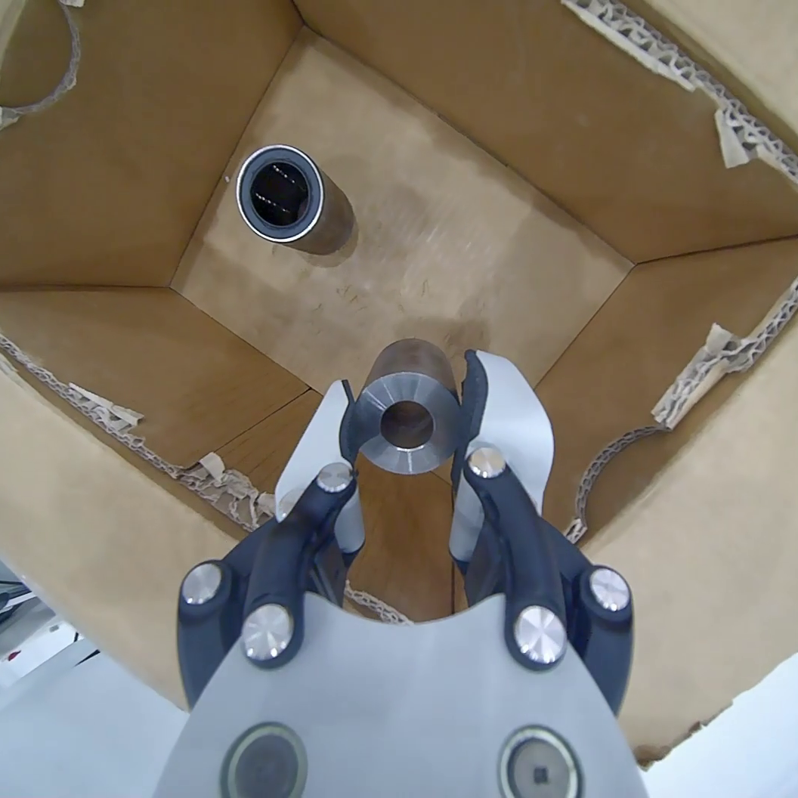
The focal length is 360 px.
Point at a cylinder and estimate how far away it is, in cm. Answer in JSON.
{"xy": [289, 200], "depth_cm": 22.3}
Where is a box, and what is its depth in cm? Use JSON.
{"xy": [578, 195], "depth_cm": 21.4}
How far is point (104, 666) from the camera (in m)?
0.33
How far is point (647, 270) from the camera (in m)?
0.22
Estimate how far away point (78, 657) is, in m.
0.34
